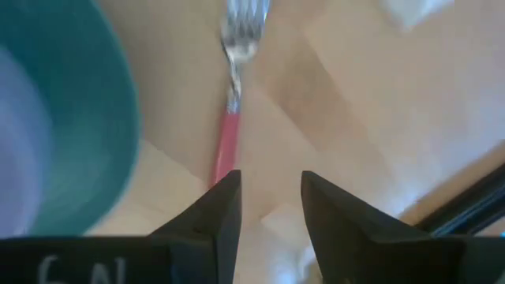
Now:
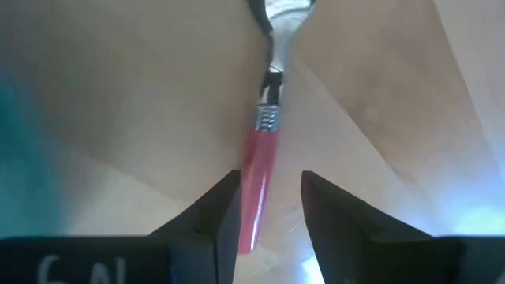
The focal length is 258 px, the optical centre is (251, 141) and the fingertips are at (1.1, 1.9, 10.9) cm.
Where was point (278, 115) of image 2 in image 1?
[239, 104]
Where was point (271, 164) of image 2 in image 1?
[235, 142]
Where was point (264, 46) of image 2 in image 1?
[228, 70]
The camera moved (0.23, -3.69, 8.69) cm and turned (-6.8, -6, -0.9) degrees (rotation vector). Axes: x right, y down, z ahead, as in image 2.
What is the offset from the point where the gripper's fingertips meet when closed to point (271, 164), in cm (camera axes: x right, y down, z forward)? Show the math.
In image 1: (235, 142)
Lens distortion: small
Without the rotation = (235, 142) rotated by (6.8, 6, 0.9) degrees = (262, 111)
Parallax in y = 111 - 164 = -53 px
Pixels from centre = 111 - 141 = -30 px
Depth = (focal length × move down - pixels from centre × move ahead) / parallax = (258 × (-3.69) - (-30) × 8.69) / (-53) = (-952.02 - (-260.7)) / (-53) = -691.32 / (-53) = 13.0 cm
Right of the camera = (x - centre x) × depth / focal length = (271 - 251) × 13.0 / 258 = 1.0 cm
Down from the camera = (y - centre y) × depth / focal length = (164 - 141) × 13.0 / 258 = 1.2 cm
From the fingertips = (right, down, depth) - fingertips = (1.0, 1.2, 13.0) - (1.1, 1.9, 10.9) = (-0.1, -0.7, 2.1) cm
If I closed now, would that point be between the fingertips? no
